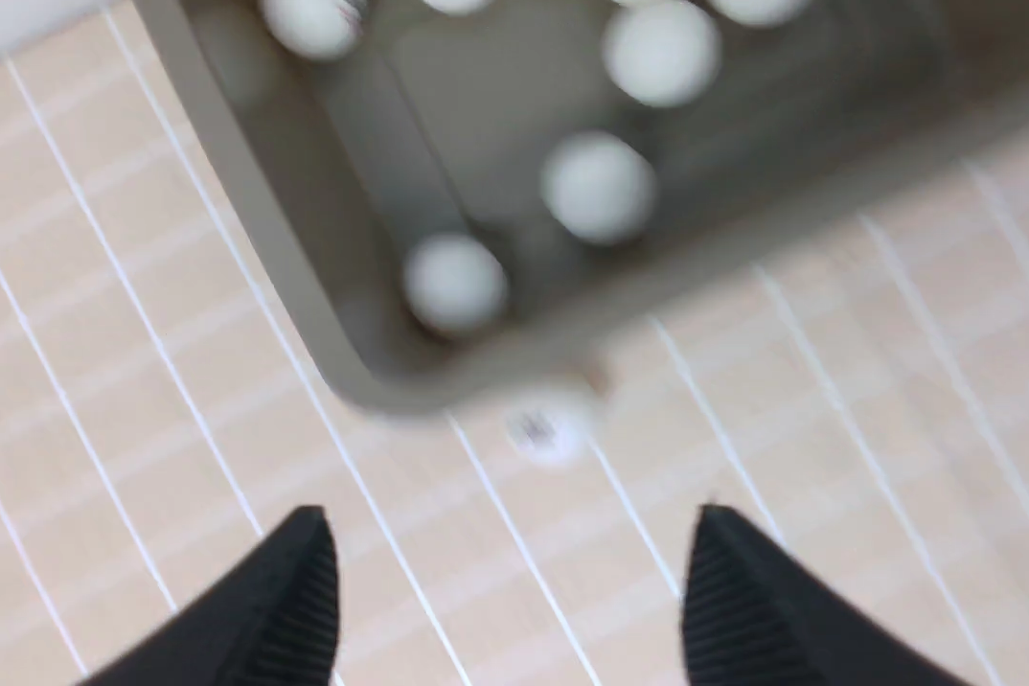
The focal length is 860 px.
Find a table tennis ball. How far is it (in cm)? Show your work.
Position in the image: (661, 35)
Opposite edges: (606, 67), (720, 38)
Apparent size = sqrt((720 - 606)^2 + (67 - 38)^2) = 118 px
True size: about 4.5 cm
Depth = focal length * true size / apparent size = 860 * 4.5 / 118 = 32.8 cm
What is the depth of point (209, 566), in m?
0.372
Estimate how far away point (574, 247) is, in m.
0.364
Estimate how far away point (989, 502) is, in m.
0.356
